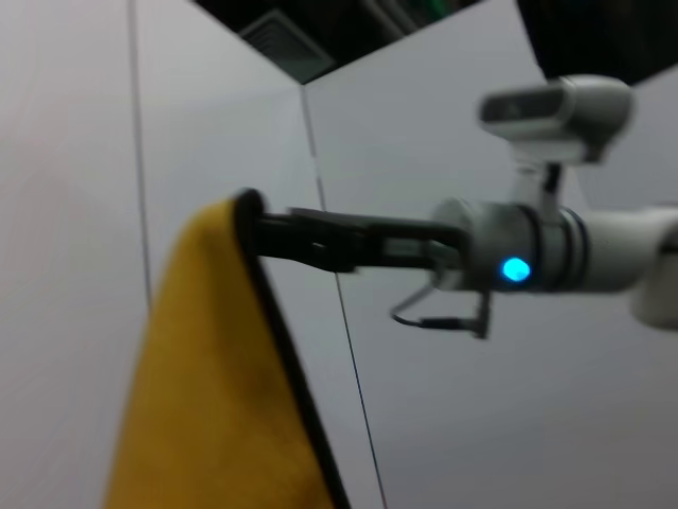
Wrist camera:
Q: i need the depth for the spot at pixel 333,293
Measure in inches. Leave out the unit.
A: 36.1
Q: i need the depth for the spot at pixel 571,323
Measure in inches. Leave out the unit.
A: 30.3
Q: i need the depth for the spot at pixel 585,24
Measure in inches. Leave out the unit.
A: 122.5
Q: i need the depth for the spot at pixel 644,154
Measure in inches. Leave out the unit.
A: 40.5
